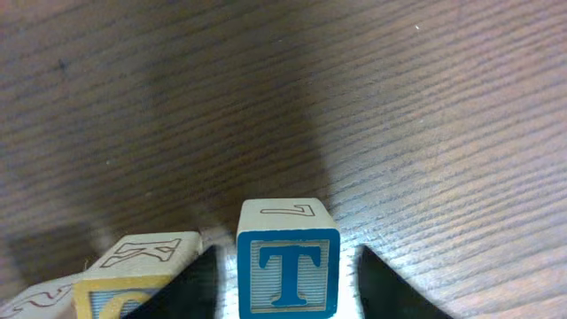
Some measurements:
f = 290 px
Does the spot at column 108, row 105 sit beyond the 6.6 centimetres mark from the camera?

yes

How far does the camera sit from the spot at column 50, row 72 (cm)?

9.7 centimetres

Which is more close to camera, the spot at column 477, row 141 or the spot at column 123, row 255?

the spot at column 123, row 255

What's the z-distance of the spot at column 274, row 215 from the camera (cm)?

9.1 centimetres

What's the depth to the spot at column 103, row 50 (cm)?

9.8 centimetres

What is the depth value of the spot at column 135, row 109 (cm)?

10.1 centimetres

